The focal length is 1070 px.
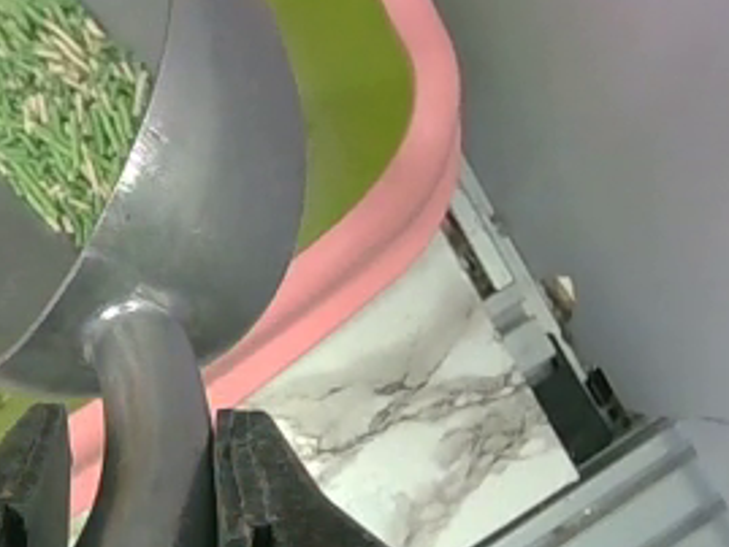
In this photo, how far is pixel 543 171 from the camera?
0.480m

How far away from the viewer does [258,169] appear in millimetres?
154

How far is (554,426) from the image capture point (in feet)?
1.674

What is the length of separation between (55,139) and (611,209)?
304 mm

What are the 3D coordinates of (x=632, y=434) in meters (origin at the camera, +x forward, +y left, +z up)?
(0.523, -0.123, -0.076)

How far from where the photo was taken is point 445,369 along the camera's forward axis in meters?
0.486

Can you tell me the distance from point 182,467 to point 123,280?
3.2 cm

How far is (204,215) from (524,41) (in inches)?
12.11

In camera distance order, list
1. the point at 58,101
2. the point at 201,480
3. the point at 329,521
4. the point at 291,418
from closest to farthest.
the point at 329,521
the point at 201,480
the point at 58,101
the point at 291,418

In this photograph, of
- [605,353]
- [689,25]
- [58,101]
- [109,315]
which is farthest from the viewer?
[605,353]

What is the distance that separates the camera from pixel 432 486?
48.3 cm

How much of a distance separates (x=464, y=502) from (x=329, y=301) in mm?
154

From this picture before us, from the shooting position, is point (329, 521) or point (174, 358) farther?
point (174, 358)

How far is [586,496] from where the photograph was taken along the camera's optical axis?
0.505m

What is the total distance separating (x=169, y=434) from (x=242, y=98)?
0.051m

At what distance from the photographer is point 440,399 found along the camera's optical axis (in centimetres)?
48.5

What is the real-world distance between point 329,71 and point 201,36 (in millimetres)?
312

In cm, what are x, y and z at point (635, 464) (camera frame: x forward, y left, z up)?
(51.2, -12.2, -8.8)

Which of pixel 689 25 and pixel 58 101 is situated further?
pixel 689 25

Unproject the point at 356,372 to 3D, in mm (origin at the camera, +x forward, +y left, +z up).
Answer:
(474, 5, -44)

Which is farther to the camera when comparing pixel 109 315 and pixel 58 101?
pixel 58 101

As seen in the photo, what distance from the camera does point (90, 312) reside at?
5.74 inches

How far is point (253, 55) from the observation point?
0.513ft
